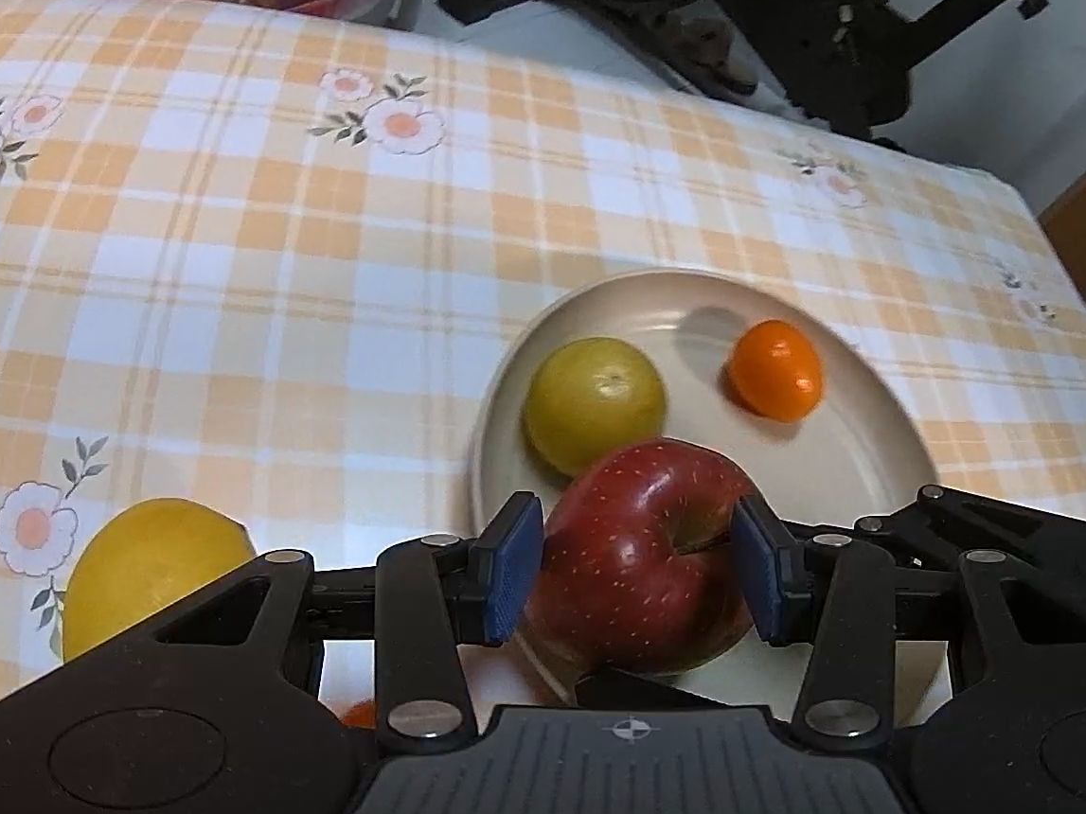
> Looking from the camera, should the label 'the small orange fruit @ (775,366) is on the left of the yellow lemon-like fruit @ (150,576)' be rejected?
Yes
> If you read the photo like a line of Hebrew text, does the yellow lemon-like fruit @ (150,576) come before or after the middle?
After
> To push the yellow-green round fruit @ (594,402) away from the small orange fruit @ (775,366), which side of the yellow-green round fruit @ (594,402) does my hand go on, left or right, from the camera's view?
Right
> Suppose the photo is turned upside down. Does the yellow lemon-like fruit @ (150,576) end up nearer the bottom than the small orange fruit @ (775,366)?
No
> If an editor dragged the two together until they overlapped, respecting occlusion by depth, which of the yellow-green round fruit @ (594,402) or the red apple would stay fully visible?
The red apple
> Cropping slivers off the image's lower edge, which object is lost sooner, the red apple or the small orange fruit @ (775,366)?
The red apple
